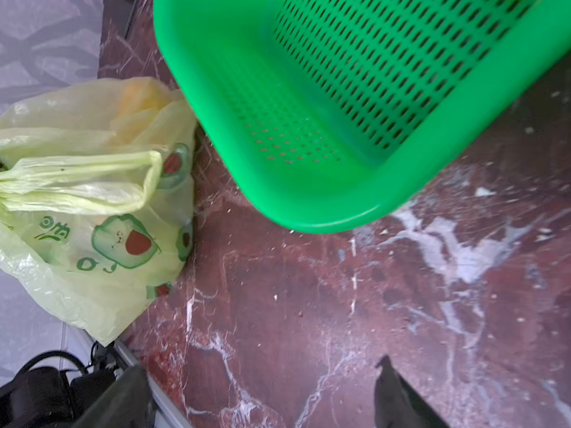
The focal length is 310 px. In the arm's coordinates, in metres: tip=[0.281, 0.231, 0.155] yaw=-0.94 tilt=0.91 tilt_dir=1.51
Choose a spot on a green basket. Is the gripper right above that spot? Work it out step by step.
Green basket: at (346, 63)
Spot straight below the gripper: (422, 299)
Gap right in the picture ≈ -0.048 m
Gap up in the picture ≈ 0.158 m
Picture right, in the arm's axes = (cos(yaw), sin(yaw)) = (cos(-0.94), sin(-0.94)) = (0.590, -0.808)
Picture up, in the arm's axes = (-sin(yaw), cos(yaw)) = (0.808, 0.590)
Move = gap right · picture right + gap up · picture up = -0.048 · (0.590, -0.808) + 0.158 · (0.808, 0.590) = (0.099, 0.132) m
Goal = tip + move = (0.281, 0.231) + (0.099, 0.132) = (0.380, 0.363) m
Length of the move = √(0.099² + 0.132²) = 0.165 m
Lined up (within 0.02 m)? 0.165 ≥ 0.02, so no
